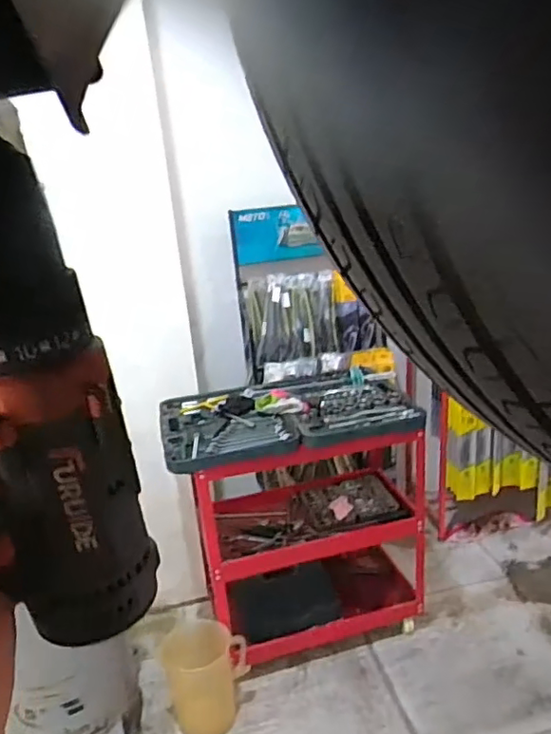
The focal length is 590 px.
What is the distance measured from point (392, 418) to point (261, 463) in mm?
375

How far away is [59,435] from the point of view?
19.2 centimetres

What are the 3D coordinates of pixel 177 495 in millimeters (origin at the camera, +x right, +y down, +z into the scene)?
(-357, 466, 2138)

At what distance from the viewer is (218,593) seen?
1.695m

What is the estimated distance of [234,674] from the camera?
1698 millimetres

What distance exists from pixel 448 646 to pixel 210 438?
3.606ft

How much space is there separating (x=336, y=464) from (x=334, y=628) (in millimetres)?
566

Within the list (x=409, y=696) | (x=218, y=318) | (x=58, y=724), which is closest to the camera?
(x=58, y=724)

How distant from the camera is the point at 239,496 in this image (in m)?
2.094

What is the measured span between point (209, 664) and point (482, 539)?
1.249 metres

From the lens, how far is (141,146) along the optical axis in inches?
66.16

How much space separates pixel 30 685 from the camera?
1.502 metres

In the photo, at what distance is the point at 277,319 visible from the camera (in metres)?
2.171

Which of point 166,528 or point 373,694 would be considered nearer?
point 373,694

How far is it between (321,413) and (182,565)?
3.025 ft

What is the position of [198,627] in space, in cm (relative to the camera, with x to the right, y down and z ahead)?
(-23.0, 77.4, 174.8)

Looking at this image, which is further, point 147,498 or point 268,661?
point 147,498

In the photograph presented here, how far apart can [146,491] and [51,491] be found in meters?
2.046

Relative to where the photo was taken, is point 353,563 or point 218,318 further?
point 218,318

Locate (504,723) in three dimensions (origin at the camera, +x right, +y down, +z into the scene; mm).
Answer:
(690, 1071, 1772)

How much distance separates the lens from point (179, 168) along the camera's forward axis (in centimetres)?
214.1

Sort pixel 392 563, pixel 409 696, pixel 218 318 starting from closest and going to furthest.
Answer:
1. pixel 409 696
2. pixel 392 563
3. pixel 218 318

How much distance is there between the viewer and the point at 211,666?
170.1 cm
